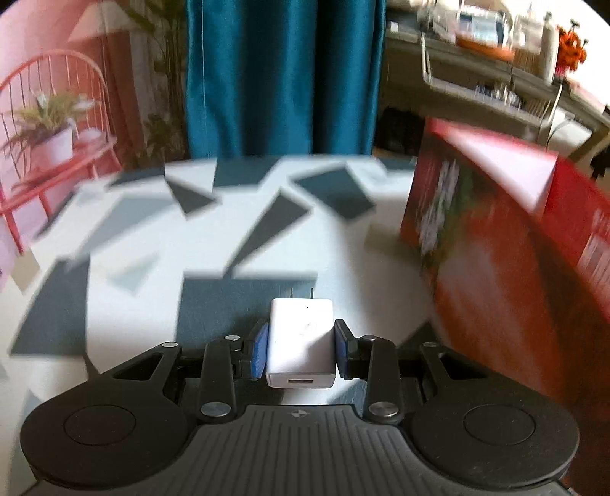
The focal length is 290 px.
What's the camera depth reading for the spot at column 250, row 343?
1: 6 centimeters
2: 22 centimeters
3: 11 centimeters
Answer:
3: 11 centimeters
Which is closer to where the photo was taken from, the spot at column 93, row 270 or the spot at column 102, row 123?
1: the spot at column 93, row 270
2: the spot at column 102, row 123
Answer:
1: the spot at column 93, row 270
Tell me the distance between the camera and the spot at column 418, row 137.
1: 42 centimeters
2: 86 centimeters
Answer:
2: 86 centimeters
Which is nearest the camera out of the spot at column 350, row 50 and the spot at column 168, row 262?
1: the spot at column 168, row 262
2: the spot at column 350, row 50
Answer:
1: the spot at column 168, row 262
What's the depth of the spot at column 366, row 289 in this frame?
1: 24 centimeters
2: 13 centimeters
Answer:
1: 24 centimeters
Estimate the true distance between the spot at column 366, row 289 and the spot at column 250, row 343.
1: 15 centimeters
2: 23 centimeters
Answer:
1: 15 centimeters
